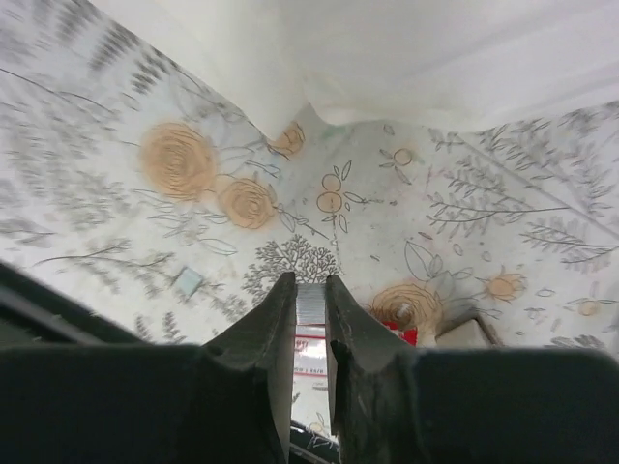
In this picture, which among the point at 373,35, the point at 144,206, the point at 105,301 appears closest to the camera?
the point at 373,35

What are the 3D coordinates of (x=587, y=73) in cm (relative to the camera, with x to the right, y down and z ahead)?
(10.3, -6.1, 14.0)

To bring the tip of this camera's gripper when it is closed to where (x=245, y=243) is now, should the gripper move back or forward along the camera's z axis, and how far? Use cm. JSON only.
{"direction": "forward", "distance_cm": 5.6}

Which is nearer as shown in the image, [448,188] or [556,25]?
[556,25]

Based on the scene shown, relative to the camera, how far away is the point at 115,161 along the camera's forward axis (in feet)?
0.639

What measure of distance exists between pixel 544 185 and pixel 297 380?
17.6 centimetres

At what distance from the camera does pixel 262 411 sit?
5.5 centimetres

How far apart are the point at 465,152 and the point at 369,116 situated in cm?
5.5

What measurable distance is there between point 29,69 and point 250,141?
0.368 ft

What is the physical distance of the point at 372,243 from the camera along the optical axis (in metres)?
0.199

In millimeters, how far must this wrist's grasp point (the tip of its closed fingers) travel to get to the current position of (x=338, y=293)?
32

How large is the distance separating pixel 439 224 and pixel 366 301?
2.28 inches

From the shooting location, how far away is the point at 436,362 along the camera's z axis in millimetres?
33

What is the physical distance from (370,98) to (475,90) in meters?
0.039

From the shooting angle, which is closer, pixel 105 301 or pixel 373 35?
pixel 373 35

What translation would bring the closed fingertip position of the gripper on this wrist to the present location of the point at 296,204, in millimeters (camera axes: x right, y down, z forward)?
(-8, -35, 45)

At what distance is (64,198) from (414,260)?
193 mm

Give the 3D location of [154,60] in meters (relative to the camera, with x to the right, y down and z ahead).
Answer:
(-0.074, -0.082, 0.175)

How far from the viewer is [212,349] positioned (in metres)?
0.075

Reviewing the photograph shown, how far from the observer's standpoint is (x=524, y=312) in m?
0.206

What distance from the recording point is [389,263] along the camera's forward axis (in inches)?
7.96

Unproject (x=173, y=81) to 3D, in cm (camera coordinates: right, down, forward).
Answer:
(-6.6, -7.3, 17.8)

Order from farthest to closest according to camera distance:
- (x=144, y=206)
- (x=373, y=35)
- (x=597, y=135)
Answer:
(x=144, y=206)
(x=597, y=135)
(x=373, y=35)

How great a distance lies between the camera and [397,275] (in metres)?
0.204

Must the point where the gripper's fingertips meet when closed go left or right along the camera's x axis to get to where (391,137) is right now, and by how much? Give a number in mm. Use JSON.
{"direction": "right", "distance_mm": 38}

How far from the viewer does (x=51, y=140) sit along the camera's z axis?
0.194 meters

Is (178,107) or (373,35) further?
(178,107)
